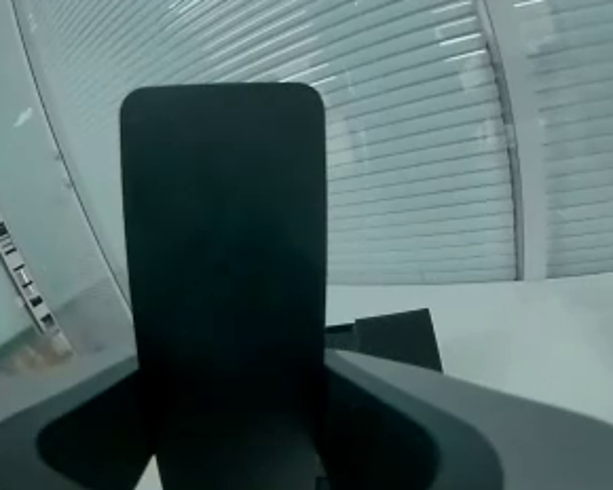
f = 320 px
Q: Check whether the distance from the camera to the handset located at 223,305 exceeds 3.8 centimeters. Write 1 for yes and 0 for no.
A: 1
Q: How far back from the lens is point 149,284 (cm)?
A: 7.6 centimeters.
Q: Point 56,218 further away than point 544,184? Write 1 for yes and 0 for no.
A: 1
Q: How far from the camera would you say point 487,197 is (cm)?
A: 43.6 centimeters.
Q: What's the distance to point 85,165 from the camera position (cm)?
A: 75.0 centimeters.
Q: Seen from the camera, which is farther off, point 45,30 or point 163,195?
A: Point 45,30.
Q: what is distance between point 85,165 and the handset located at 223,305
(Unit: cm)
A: 92.9 centimeters.
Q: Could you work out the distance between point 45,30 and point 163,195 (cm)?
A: 100.7 centimeters.
